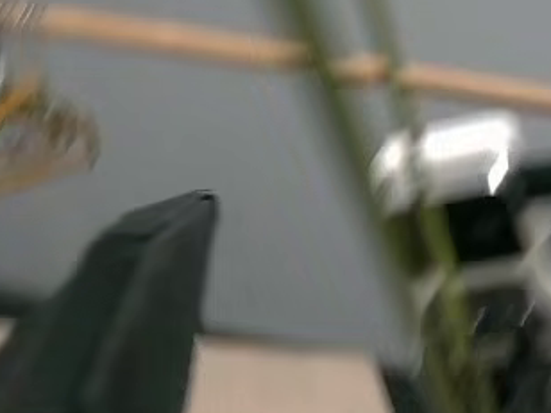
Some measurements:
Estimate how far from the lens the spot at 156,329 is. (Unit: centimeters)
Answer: 8 centimeters
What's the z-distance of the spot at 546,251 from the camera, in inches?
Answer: 10 inches
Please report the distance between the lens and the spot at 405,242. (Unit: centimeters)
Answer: 24 centimeters
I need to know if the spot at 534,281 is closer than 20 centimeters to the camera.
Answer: no
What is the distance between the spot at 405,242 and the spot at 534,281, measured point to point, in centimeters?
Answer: 5 centimeters
